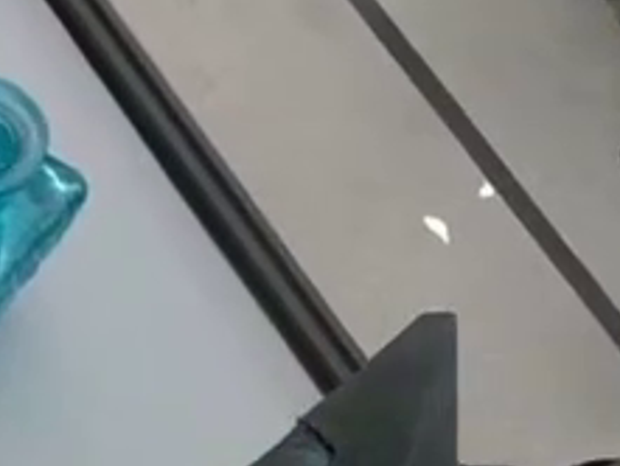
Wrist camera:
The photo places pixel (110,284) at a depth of 42.3 centimeters.
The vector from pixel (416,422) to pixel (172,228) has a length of 38.2 centimeters.
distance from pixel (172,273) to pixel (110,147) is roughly 7.1 centimeters
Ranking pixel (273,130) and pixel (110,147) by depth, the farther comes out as pixel (273,130).
